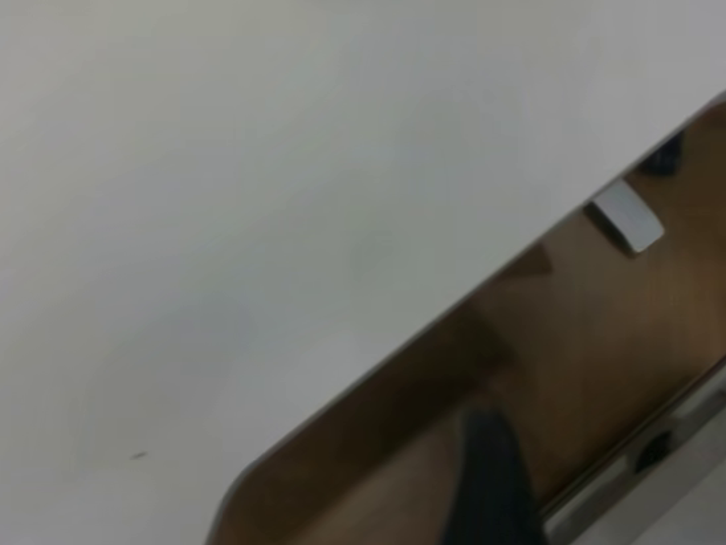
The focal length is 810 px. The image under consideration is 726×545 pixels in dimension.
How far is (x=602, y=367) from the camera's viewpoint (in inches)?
40.76

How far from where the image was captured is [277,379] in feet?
1.19

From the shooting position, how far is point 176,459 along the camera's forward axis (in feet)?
1.14

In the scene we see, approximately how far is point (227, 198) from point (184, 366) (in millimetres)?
86

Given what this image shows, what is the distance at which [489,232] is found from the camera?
39.3cm

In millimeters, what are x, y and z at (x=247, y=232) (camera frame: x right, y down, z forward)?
(-56, -19, 389)

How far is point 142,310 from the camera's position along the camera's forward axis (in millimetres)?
373

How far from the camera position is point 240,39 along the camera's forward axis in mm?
434

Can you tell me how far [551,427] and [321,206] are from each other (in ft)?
2.27

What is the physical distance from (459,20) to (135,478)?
0.29m

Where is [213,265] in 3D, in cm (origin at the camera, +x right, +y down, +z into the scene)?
(-7.0, -0.3, 38.3)

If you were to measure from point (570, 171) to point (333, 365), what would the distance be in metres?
0.16

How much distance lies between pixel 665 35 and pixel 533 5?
74 millimetres

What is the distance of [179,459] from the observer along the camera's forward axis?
34.8 cm

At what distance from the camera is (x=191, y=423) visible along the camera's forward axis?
0.35 m

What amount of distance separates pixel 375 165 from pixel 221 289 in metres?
0.10

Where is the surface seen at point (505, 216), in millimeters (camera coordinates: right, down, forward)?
(70, -27, 397)

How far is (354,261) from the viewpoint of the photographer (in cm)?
38.5
